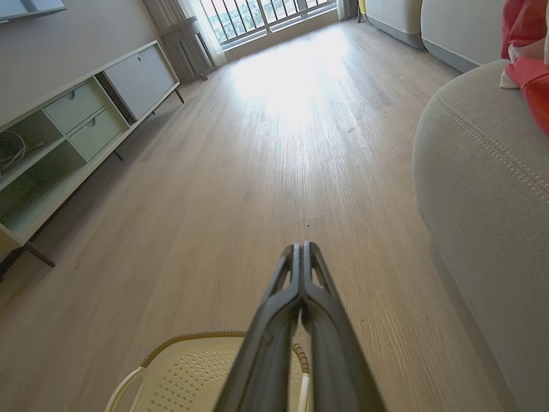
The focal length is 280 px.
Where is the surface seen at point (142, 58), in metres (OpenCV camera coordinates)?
(-0.915, -1.022, 2.021)

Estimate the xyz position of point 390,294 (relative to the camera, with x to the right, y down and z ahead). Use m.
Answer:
(0.234, 0.179, 0.553)

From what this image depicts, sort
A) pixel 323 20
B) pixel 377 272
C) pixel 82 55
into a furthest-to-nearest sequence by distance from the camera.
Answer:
pixel 323 20
pixel 82 55
pixel 377 272

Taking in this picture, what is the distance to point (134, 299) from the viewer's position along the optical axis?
0.85 m

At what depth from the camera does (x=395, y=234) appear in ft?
2.15

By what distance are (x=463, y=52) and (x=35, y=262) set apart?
1.95 m

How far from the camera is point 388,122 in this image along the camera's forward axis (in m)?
1.05

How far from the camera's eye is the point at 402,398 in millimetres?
421

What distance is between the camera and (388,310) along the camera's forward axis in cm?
53.0

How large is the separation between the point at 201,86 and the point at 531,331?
3102 mm

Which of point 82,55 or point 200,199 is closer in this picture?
point 200,199

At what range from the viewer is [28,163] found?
3.901ft

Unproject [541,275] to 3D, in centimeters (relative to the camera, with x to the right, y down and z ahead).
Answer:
(22.6, 5.9, 21.6)

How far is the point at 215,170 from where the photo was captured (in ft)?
4.29

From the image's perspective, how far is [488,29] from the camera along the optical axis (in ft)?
2.59

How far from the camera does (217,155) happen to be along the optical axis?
1421mm

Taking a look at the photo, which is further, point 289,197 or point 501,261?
point 289,197

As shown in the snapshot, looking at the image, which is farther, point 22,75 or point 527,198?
point 22,75

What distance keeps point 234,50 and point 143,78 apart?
167.5 cm

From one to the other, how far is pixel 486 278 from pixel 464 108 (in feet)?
0.70

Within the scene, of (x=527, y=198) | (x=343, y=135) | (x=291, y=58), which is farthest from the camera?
(x=291, y=58)

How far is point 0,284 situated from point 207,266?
3.607 feet

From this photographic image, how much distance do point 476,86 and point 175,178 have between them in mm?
1289
